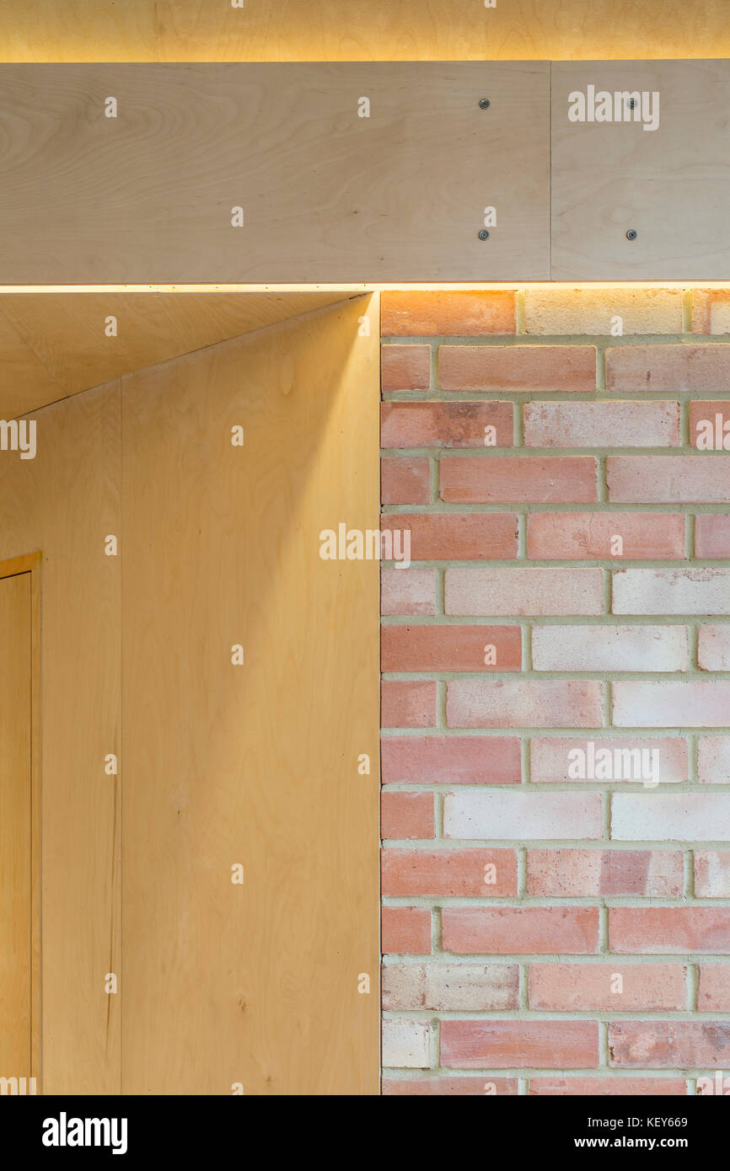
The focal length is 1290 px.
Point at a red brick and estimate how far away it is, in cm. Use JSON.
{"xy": [601, 984], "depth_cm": 179.6}
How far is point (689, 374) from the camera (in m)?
1.825
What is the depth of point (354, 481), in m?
1.832
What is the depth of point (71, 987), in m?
2.039
